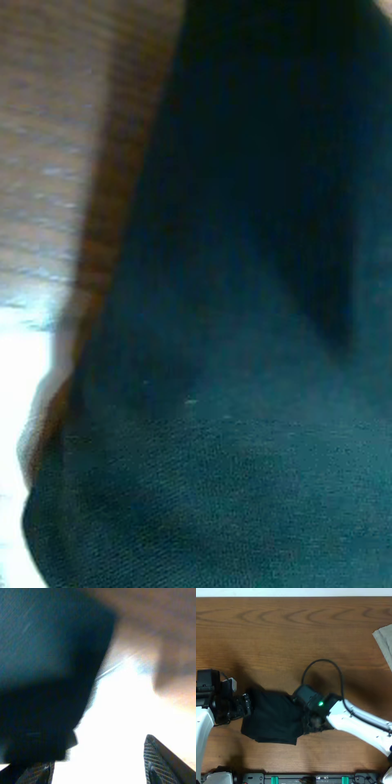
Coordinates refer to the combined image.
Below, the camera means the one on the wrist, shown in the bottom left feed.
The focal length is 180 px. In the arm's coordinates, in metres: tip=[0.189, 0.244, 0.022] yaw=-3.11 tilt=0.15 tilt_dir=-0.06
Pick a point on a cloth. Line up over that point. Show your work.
Cloth: at (7, 667)
Where the gripper would land: (107, 711)
Error right in the picture ≈ -0.067 m
Error up in the picture ≈ 0.031 m
Picture right, in the arm's axes = (cos(yaw), sin(yaw)) = (cos(-3.11), sin(-3.11)) = (-1.000, -0.032)
Picture up, in the arm's axes = (-sin(yaw), cos(yaw)) = (0.032, -1.000)
Move = error right × picture right + error up × picture up = -0.067 × (-1.000, -0.032) + 0.031 × (0.032, -1.000) = (0.068, -0.029) m
Target = tip + move = (0.189, 0.244) + (0.068, -0.029) = (0.257, 0.215) m
Distance to move = √(0.068² + (-0.029)²) = 0.074 m
Lined up before the move (within 0.02 m)? 0.074 ≥ 0.02, so no
